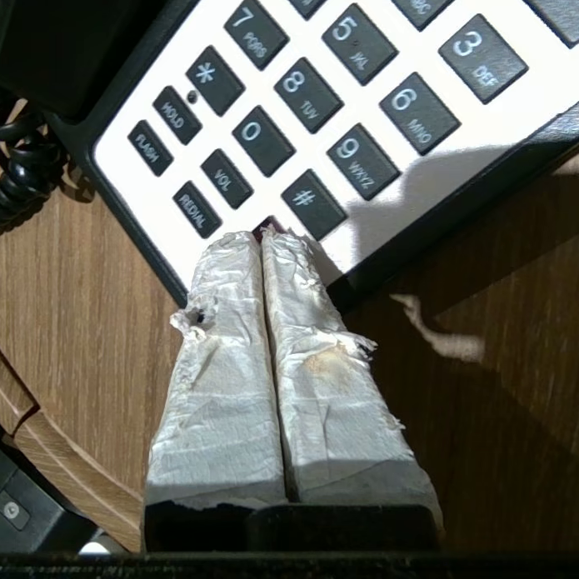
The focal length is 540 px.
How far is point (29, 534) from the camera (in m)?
0.387
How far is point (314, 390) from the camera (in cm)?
8.4
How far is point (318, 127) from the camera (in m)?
0.125
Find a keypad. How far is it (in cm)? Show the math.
Location: (303, 90)
Endpoints: (287, 71), (327, 119)
Size in pixels = sqrt((327 - 287)^2 + (119 - 71)^2) = 62 px
Actual size ≈ 1.5 cm
Depth = focal length * actual size / size in pixels = 540 * 1.5 / 62 = 13.1 cm
